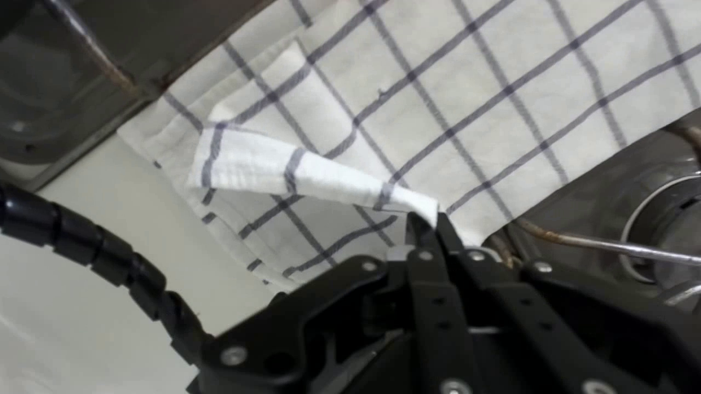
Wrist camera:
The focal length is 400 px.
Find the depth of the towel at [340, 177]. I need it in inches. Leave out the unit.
6.6
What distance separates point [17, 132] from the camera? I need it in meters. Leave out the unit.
0.212
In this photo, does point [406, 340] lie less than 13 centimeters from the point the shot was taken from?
yes
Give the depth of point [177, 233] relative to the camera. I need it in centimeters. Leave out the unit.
24.1
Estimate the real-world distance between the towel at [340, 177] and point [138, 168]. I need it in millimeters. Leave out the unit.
129
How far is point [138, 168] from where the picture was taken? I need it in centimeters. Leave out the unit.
22.6
